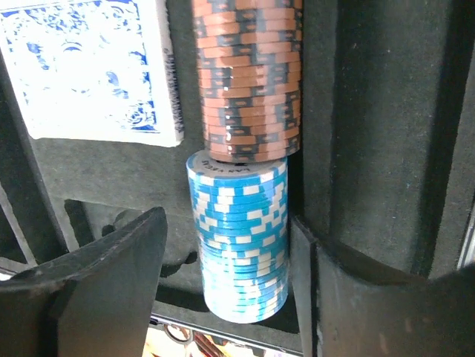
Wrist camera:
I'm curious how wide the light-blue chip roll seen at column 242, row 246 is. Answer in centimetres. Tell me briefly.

Around 3.7cm, I'd say.

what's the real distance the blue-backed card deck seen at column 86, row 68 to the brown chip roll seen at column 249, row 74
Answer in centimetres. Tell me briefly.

The distance is about 7.8cm.

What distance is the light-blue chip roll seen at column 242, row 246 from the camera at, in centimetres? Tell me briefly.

Maybe 12.2cm.

